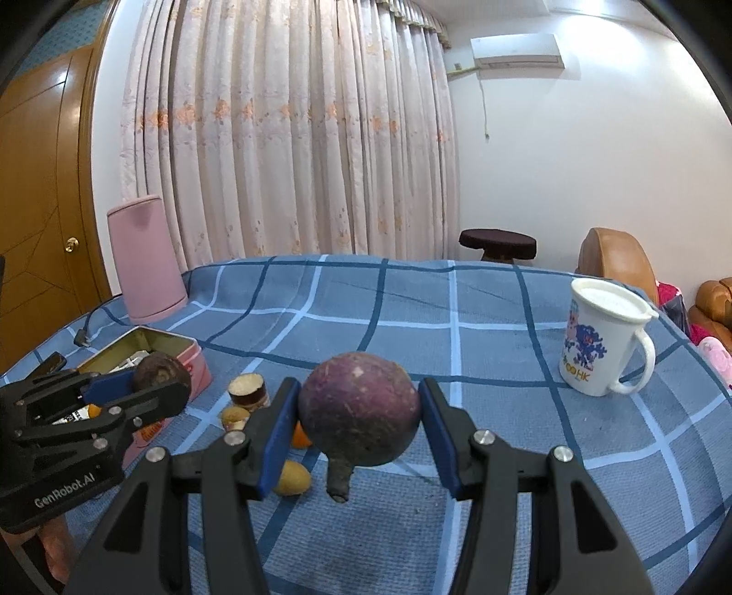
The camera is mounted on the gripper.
[request] camera to the purple fruit at (359,408) distance pls
Roughly is fine. Tell me briefly.
[reply] The camera is separated from the purple fruit at (359,408) by 92 millimeters.
[request] Need depth of pixel (392,301) from the camera. Roughly is fine. Tell me briefly.
[reply] The camera sees pixel (392,301) at a depth of 388 millimeters.
[request] depth from camera for pixel (314,356)
Roughly is fine. Tell me briefly.
[reply] Pixel (314,356) sits 303 millimeters from the camera.
[request] How far does pixel (147,362) sit from pixel (392,301)? Roughly is fine. Tell me briefly.
[reply] The distance of pixel (392,301) from pixel (147,362) is about 314 millimeters.
[request] please estimate depth for pixel (344,264)
Roughly is fine. Tell me briefly.
[reply] Looking through the camera, pixel (344,264) is about 438 millimeters away.
[request] Pixel (414,464) is how far from the purple fruit at (359,408)? Roughly is fine. Tell me briefly.
[reply] From the purple fruit at (359,408) to pixel (414,464) it is 115 millimeters.
[request] What's the distance from my viewpoint to pixel (414,464)? Roughly is fine. Tell me briefly.
[reply] The estimated depth of pixel (414,464) from the camera is 172 millimeters.
